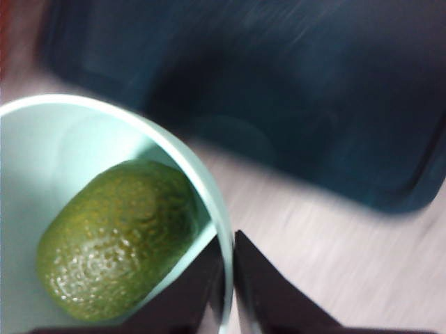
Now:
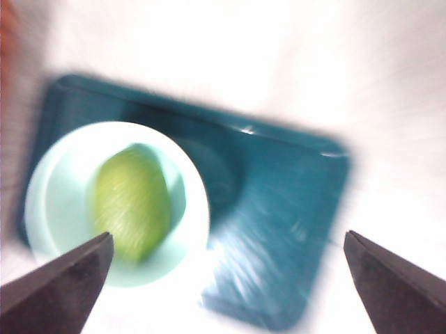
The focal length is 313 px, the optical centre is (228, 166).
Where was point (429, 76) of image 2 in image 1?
out of view
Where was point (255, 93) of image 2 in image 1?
out of view
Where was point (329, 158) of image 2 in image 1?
out of view
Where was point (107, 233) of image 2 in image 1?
on the gripper
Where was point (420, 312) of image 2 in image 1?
on the gripper
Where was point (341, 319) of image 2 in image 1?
out of view
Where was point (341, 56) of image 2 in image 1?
out of view
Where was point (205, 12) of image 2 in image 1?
out of view
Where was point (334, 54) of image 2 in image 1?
out of view
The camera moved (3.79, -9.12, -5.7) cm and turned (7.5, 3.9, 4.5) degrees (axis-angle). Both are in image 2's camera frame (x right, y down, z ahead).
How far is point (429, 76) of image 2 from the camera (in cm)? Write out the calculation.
In image 1: out of view, so can't triangulate
Estimated depth ≈ 22.3 cm
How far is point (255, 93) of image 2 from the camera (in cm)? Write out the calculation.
In image 1: out of view, so can't triangulate
Estimated depth ≈ 24.0 cm
